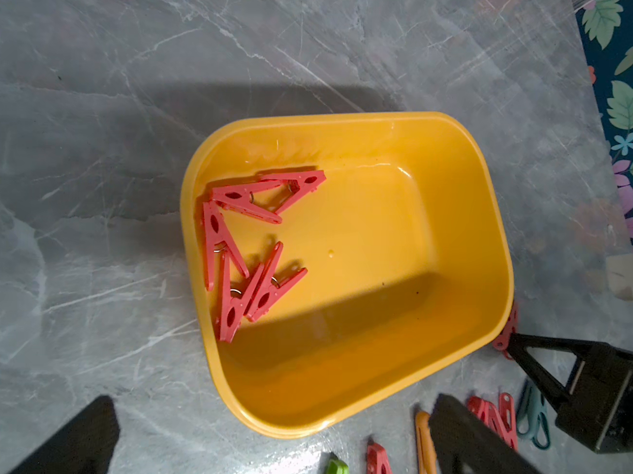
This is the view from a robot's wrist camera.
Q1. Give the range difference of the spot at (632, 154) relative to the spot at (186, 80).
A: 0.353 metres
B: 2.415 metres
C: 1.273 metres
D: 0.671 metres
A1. A: 0.353 metres

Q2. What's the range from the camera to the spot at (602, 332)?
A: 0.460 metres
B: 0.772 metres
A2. A: 0.460 metres

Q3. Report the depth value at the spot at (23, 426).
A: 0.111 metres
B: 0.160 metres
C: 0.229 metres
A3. B: 0.160 metres

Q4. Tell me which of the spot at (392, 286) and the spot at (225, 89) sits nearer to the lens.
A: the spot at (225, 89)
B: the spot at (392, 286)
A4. A: the spot at (225, 89)

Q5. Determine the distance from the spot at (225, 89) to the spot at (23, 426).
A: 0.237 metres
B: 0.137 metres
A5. A: 0.237 metres

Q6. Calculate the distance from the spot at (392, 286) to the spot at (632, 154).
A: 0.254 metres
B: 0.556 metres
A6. B: 0.556 metres

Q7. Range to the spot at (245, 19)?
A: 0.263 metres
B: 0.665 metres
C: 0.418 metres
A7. A: 0.263 metres

